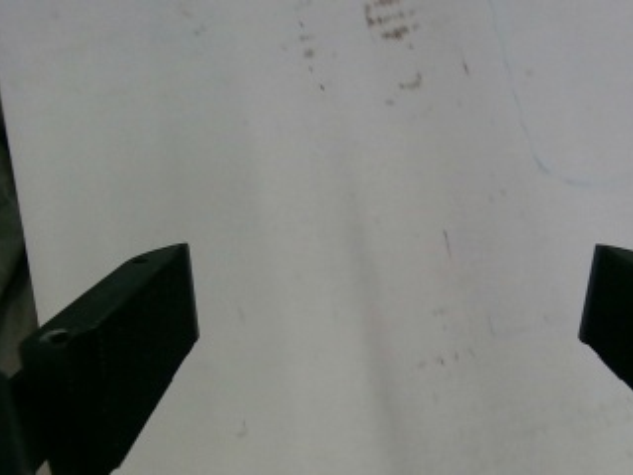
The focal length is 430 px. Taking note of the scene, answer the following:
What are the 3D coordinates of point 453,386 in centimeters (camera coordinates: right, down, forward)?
(7.7, 8.4, 23.6)

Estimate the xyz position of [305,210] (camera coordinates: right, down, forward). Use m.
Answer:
(-0.006, -0.015, 0.250)

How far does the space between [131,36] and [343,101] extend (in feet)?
0.44

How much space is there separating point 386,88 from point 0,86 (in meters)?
0.23

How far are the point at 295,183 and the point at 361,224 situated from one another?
0.04 metres

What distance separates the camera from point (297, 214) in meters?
0.25

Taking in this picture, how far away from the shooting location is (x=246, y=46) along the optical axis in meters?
0.26

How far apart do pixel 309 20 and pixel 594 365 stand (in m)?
0.26

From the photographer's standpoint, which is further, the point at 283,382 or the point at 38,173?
the point at 38,173

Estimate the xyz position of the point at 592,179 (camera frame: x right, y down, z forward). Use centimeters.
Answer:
(16.4, -3.5, 24.3)

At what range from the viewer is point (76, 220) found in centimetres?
25.8

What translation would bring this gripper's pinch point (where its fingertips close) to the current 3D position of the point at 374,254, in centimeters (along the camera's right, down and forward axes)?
(1.7, 0.3, 13.4)

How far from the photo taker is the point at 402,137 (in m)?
0.25

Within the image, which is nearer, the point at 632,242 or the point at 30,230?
the point at 632,242

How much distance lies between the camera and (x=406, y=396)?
0.24 m

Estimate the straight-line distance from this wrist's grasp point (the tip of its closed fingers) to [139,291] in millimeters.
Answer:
59

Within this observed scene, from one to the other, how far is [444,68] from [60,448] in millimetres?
258

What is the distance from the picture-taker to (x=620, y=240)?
0.24m

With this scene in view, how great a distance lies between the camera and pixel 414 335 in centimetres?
24.0

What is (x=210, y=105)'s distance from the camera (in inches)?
10.24

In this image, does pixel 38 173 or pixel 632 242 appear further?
pixel 38 173

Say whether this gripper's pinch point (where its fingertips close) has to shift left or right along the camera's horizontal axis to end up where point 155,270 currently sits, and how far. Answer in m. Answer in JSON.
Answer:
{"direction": "left", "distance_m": 0.047}

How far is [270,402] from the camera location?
9.48 inches

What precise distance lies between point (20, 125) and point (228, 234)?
14.1cm

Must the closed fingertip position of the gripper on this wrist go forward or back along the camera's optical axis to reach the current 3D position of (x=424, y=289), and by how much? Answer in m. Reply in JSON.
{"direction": "forward", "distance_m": 0.130}
